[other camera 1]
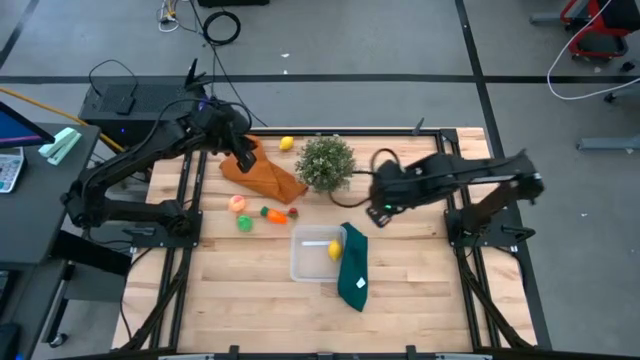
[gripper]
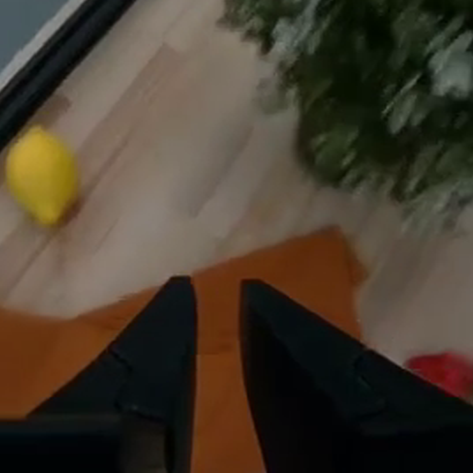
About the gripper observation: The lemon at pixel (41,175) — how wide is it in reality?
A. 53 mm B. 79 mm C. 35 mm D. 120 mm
A
